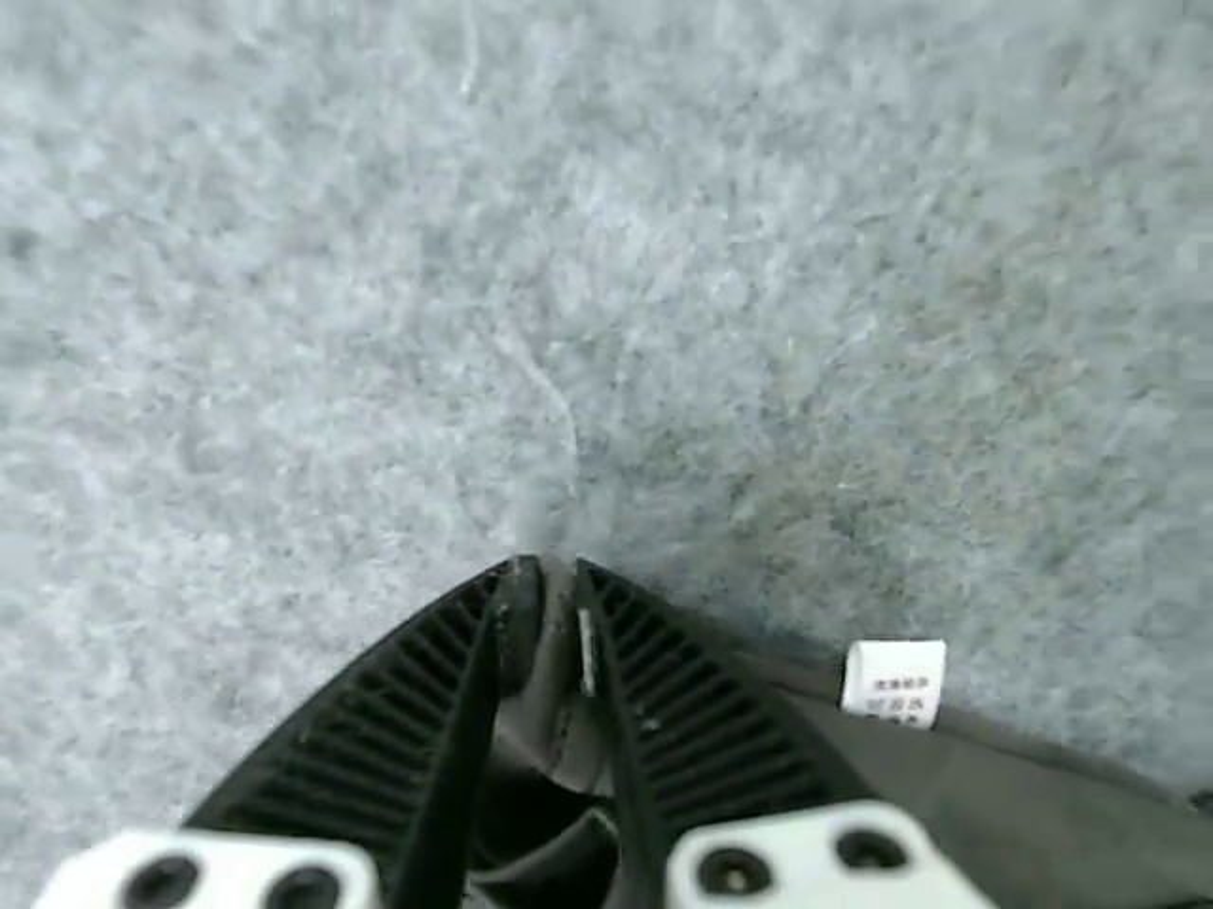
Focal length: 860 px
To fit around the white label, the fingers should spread 1.6 centimeters.
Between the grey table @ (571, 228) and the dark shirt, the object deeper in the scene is the dark shirt.
